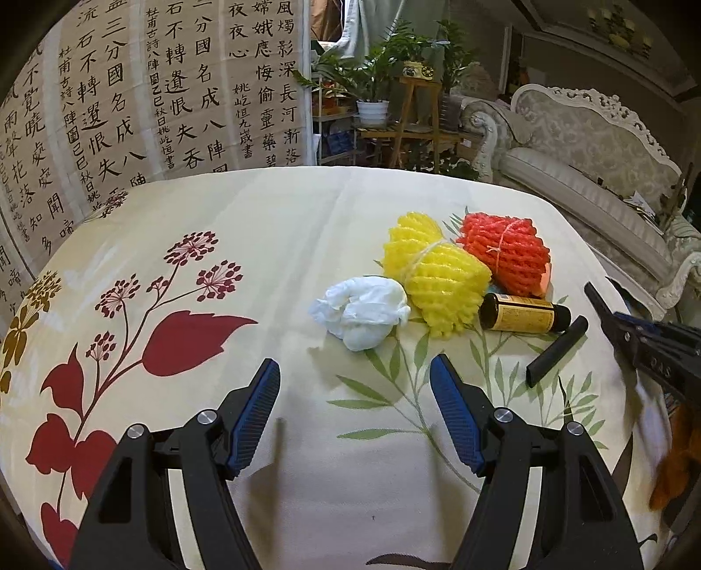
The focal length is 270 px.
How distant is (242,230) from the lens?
0.779 feet

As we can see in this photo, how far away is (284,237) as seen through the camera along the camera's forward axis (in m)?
0.23

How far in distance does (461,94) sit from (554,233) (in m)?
3.10

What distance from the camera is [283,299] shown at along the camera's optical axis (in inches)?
7.04

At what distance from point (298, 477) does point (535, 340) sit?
172 millimetres

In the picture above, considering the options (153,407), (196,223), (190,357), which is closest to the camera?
(153,407)

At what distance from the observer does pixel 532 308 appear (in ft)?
0.49

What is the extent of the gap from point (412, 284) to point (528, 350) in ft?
0.31

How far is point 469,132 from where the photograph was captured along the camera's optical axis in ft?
4.66

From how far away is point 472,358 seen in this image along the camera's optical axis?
0.15m

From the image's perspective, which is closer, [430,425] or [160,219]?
[430,425]

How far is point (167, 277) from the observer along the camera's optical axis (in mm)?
191

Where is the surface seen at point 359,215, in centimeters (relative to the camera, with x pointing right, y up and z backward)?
(0.5, 7.7, -25.5)

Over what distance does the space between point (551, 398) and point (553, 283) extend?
11.9cm

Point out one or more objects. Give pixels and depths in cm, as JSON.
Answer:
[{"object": "white tissue", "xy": [362, 311], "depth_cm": 13.2}]

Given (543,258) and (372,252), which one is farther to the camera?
(372,252)

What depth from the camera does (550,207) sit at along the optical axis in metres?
0.31

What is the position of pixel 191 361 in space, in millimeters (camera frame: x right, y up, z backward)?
(-101, -41, -141)
